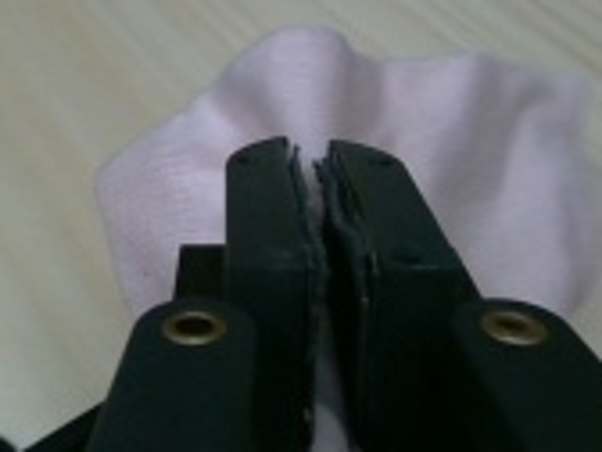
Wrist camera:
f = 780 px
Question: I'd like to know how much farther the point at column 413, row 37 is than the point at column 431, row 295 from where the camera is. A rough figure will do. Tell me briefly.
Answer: Close to 6 inches.

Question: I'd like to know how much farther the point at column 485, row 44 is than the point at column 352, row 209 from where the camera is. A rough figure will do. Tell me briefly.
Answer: Close to 5 inches.

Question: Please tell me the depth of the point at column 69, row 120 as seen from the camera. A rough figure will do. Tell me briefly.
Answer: Roughly 9 inches from the viewpoint.

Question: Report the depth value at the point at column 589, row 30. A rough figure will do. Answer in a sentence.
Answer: The camera is 9 inches from the point at column 589, row 30.

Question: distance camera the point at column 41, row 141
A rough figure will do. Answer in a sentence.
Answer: I'd estimate 8 inches.

